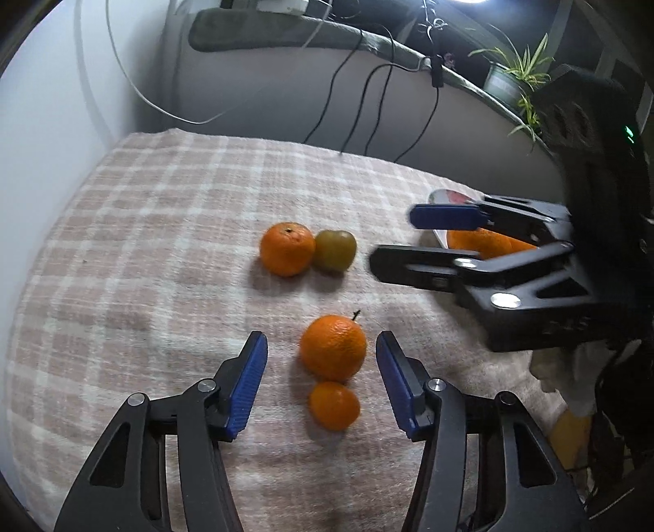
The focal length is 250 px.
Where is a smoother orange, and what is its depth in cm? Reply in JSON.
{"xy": [332, 344], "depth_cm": 12.3}
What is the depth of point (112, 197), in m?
0.174
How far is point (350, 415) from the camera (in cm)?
11.4
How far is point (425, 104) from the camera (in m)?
0.392
